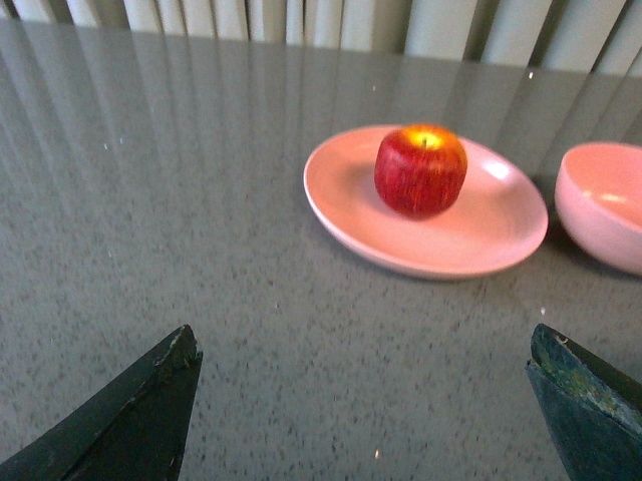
Would the apple be right of centre in a horizontally flipped copy of this image?
No

Swinging the camera to the right, is the plate near (x=494, y=227) lost from view earlier or later than the middle of the current shot?
Later

Should the camera swing right or left to bring the plate near (x=494, y=227) toward the centre of the view?
Right

To bring the apple to the middle of the view, should the viewport pan right or left?
Right

